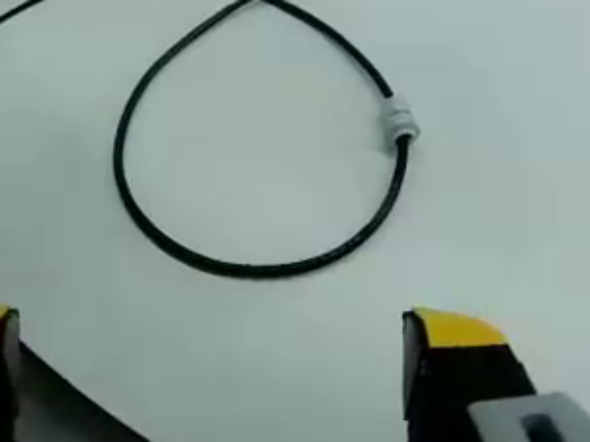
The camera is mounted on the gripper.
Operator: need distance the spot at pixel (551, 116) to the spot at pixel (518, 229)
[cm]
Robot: 10.6 centimetres
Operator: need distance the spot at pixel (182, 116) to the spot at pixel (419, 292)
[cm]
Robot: 18.3 centimetres
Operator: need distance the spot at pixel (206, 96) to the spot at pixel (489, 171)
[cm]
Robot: 19.6 centimetres
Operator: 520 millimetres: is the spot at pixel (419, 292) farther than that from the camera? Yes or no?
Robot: No
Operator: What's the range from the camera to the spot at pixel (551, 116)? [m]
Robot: 0.264 metres
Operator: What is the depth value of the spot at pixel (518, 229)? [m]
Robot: 0.228 metres
